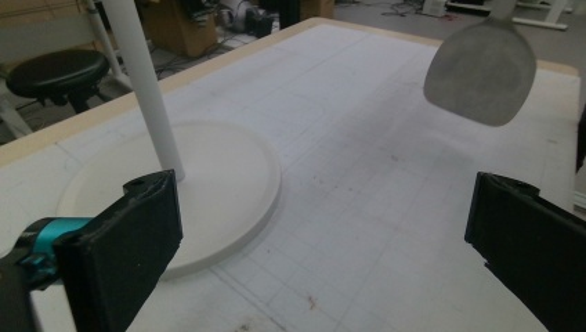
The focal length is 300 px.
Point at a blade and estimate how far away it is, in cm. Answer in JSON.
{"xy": [481, 74], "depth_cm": 27.9}
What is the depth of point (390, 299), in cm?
21.6
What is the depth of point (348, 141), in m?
0.358
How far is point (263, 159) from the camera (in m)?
0.317
